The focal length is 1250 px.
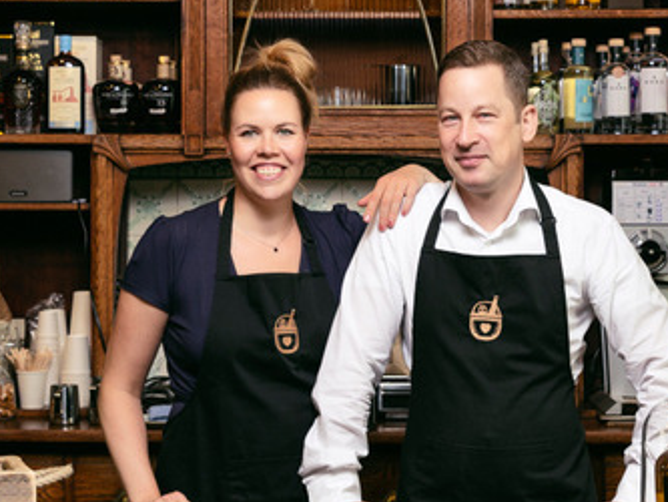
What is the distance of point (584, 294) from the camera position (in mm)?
2218

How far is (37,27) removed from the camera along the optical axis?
12.0 feet

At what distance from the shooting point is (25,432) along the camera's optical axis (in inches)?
129

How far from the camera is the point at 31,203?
11.6 ft

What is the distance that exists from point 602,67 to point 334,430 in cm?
194

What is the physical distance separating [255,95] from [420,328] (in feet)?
1.65

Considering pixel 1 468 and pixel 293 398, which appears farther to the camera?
pixel 293 398

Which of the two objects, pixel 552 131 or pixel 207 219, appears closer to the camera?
pixel 207 219

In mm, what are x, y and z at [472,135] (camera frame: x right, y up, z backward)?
(230, 192, -2057)

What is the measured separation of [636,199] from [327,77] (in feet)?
3.14

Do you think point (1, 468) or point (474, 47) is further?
point (474, 47)

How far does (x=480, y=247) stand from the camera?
2204 mm

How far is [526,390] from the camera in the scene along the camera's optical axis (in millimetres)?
2165

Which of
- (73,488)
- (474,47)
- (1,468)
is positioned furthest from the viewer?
(73,488)

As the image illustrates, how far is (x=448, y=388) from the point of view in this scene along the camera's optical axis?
2.18 metres

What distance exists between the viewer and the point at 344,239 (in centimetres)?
244

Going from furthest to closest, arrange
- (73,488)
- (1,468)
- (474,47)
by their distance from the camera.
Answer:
(73,488) > (474,47) > (1,468)

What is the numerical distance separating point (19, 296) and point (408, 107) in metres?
1.35

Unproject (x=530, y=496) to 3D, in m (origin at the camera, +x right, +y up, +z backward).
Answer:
(0.33, -0.42, -2.14)

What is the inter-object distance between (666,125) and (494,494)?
174cm

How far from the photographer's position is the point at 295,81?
7.28 feet

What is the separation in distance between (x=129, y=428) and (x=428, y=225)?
0.62m

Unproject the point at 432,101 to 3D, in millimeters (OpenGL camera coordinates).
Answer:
(278, 423, -3499)
